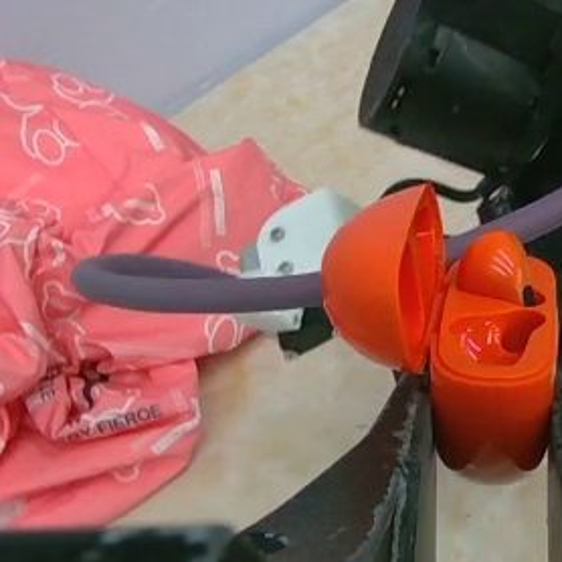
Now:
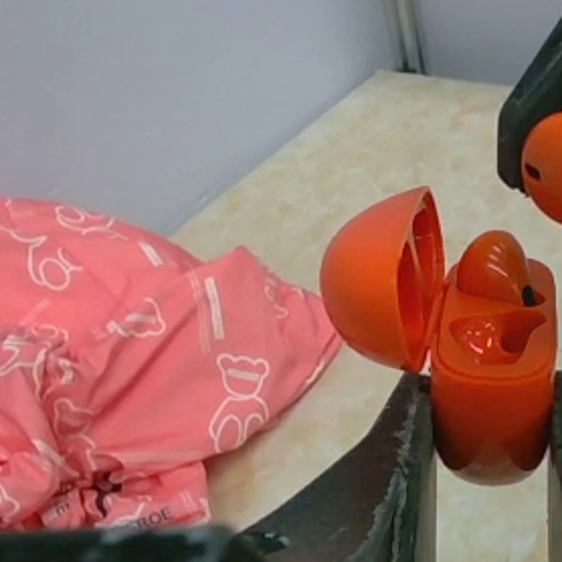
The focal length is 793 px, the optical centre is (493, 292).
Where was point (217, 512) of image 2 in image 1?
[207, 417]
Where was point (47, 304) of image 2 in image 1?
[40, 178]
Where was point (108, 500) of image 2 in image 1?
[95, 390]
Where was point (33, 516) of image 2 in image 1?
[17, 400]
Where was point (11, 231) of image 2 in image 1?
[4, 96]
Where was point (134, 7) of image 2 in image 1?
out of view
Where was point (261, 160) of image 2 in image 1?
[271, 47]
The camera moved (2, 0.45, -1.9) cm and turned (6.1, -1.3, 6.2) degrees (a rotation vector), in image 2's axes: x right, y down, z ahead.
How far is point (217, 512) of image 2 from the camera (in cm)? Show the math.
Match in image 1: (207, 417)
Lens distortion: small
Without the rotation = (207, 417) rotated by (-6.1, 1.3, -6.2) degrees = (240, 534)
Parallax in x = 240 − 217 = 23 px
Pixels from centre = 240 − 493 = -253 px
Depth = (focal length × move right − pixels from centre × move ahead) ÷ parallax = (793 × 2 − (-253) × (-1.9)) ÷ 23 = (1586 − 480.7) ÷ 23 = 1105.3 ÷ 23 = 48.1 cm
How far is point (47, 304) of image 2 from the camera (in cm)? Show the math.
Match in image 1: (40, 178)
Lens distortion: too large to triangulate
Estimated depth ≈ 52.6 cm
